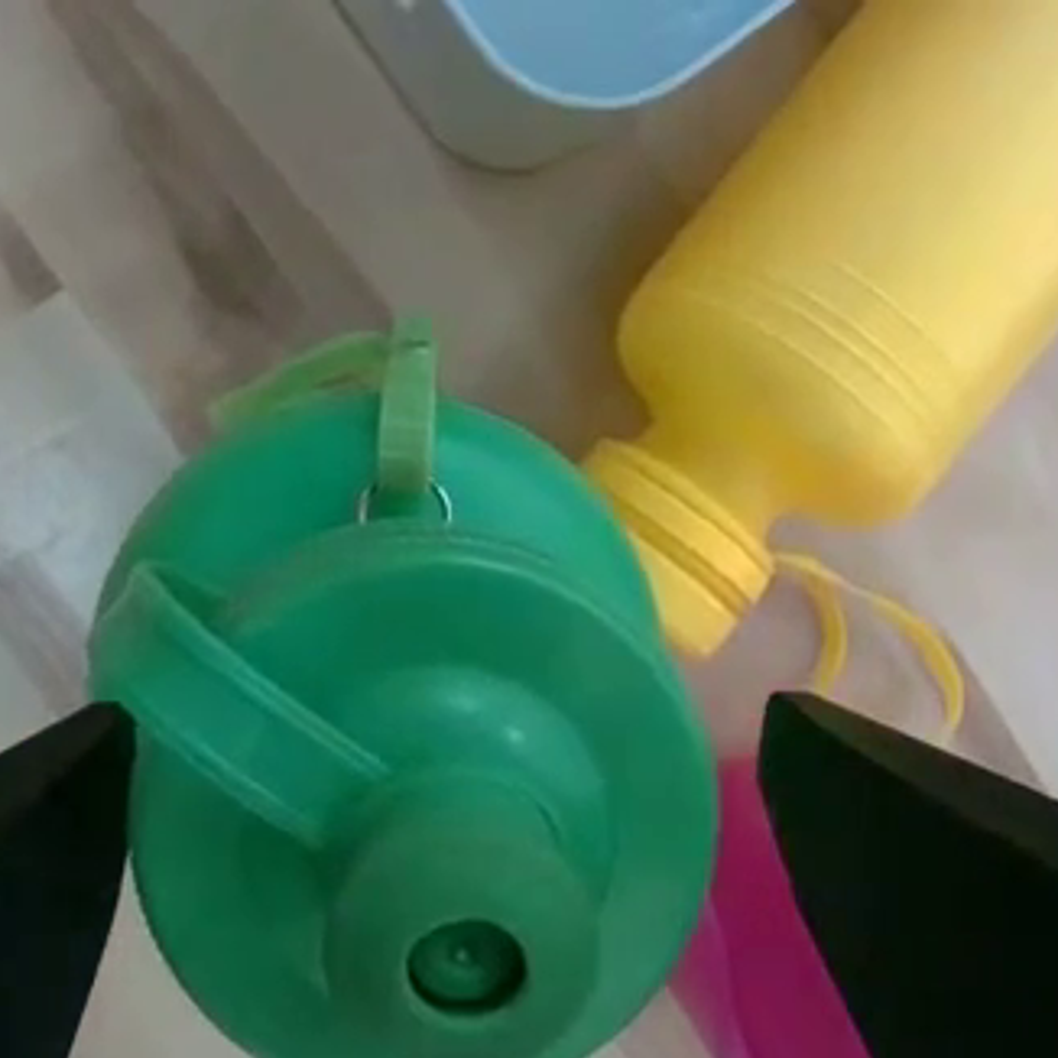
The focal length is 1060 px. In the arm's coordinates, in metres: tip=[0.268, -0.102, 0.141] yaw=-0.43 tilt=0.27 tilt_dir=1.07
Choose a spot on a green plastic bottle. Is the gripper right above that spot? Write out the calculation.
Green plastic bottle: pixel (426, 806)
Going straight down, the gripper lands at: (479, 758)
Offset right in the image ≈ -0.007 m
Offset up in the image ≈ 0.004 m
Image right, in the arm's axes = (cos(yaw), sin(yaw)) = (cos(-0.43), sin(-0.43)) = (0.909, -0.417)
Image up, in the arm's axes = (-sin(yaw), cos(yaw)) = (0.417, 0.909)
Move = offset right × image right + offset up × image up = -0.007 × (0.909, -0.417) + 0.004 × (0.417, 0.909) = (-0.005, 0.007) m
Goal = tip + move = (0.268, -0.102) + (-0.005, 0.007) = (0.263, -0.095) m
Length of the move = √((-0.005)² + 0.007²) = 0.009 m
Lined up (within 0.02 m)? 0.009 < 0.02, so yes
